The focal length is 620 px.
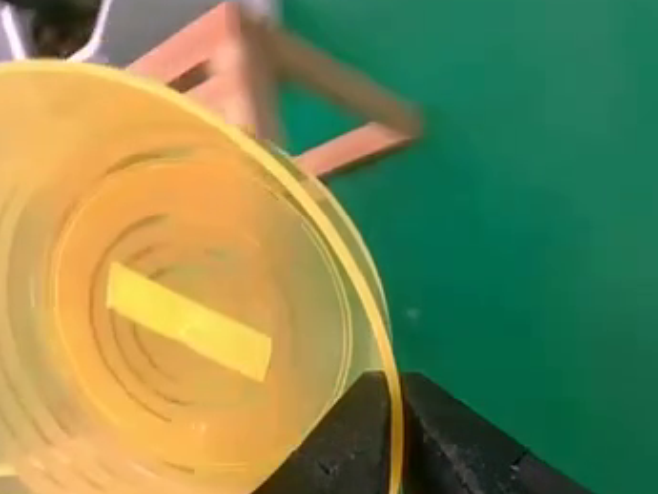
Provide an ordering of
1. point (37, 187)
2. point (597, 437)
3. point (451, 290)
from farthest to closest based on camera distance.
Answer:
point (451, 290) > point (597, 437) > point (37, 187)

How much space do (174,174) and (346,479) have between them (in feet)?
0.32

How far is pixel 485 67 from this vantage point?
0.38 meters

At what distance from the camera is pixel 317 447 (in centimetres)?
7.3

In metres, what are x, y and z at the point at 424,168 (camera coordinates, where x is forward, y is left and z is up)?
(0.397, -0.061, 0.049)

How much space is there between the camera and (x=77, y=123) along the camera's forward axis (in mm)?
133

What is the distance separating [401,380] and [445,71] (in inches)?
13.01

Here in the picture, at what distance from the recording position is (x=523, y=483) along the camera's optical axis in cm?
6.4

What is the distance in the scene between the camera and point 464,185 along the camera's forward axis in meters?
0.38

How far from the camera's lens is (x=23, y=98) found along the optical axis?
0.13 m

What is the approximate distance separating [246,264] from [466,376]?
0.26 meters

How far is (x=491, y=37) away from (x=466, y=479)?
0.36 meters

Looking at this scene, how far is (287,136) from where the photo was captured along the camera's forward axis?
0.46 meters

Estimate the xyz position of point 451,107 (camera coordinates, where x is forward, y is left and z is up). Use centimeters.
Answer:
(39.1, -7.6, 8.6)

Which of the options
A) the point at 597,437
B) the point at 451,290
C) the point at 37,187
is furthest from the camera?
the point at 451,290

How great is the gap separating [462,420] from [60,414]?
4.57 inches

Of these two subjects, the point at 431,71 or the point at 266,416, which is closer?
the point at 266,416

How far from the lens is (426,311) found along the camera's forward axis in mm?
388

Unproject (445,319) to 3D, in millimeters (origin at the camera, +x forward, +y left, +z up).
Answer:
(380, -72, -45)

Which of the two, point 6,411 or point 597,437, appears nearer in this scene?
point 6,411

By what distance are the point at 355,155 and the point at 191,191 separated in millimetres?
280

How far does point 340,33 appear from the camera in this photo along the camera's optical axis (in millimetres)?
446

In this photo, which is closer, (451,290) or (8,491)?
(8,491)
